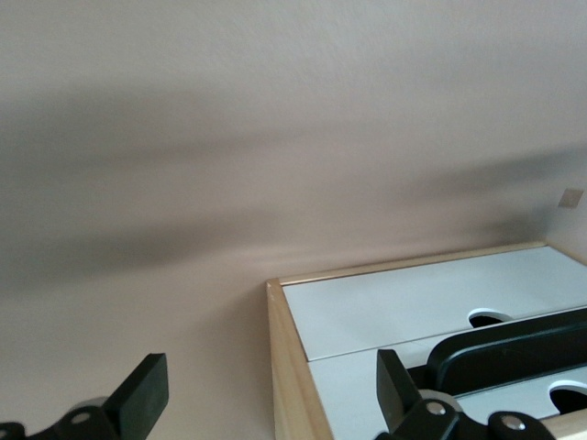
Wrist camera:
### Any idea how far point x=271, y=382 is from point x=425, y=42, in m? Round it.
roughly 0.39 m

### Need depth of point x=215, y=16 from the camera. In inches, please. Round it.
10 in from the camera.

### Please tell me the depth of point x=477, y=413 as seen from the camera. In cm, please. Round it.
It's 22 cm away.

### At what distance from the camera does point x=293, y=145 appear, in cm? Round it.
I'd say 32 cm.

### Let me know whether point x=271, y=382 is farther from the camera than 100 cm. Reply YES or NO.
NO

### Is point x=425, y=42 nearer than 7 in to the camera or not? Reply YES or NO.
NO

